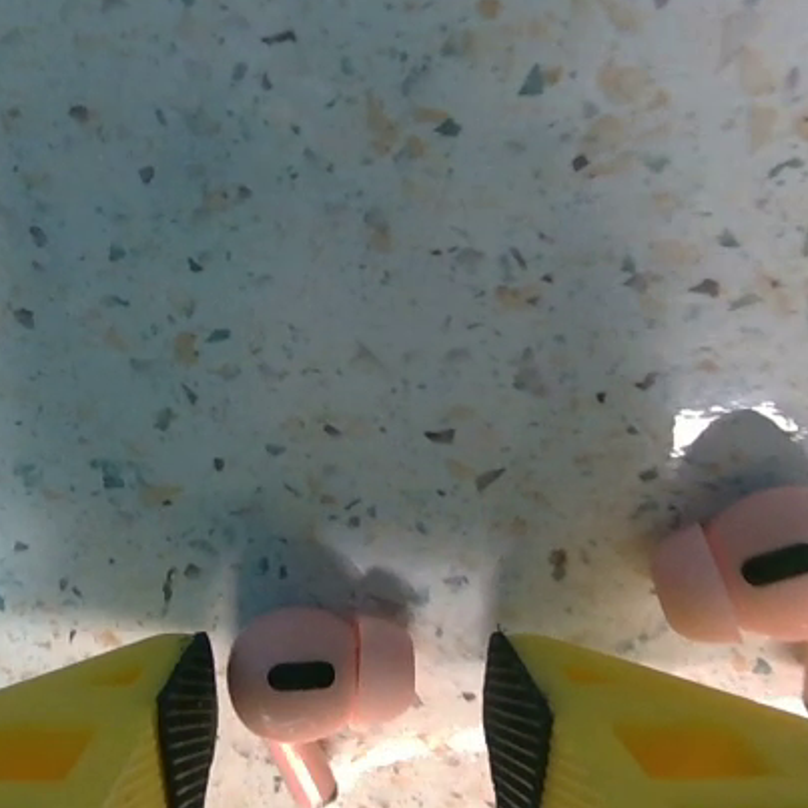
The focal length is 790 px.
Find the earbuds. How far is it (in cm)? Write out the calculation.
Location: (301, 672)
Edges: (265, 741), (369, 616)
Apparent size = √((369 − 265)² + (741 − 616)²) = 163 px
True size ≈ 1.9 cm
Depth = focal length × true size ÷ apparent size = 790 × 1.9 ÷ 163 = 9.2 cm
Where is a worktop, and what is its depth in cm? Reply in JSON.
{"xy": [295, 195], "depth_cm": 7.8}
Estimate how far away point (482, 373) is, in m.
0.08
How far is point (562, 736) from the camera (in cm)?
6.6
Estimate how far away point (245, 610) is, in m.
0.10
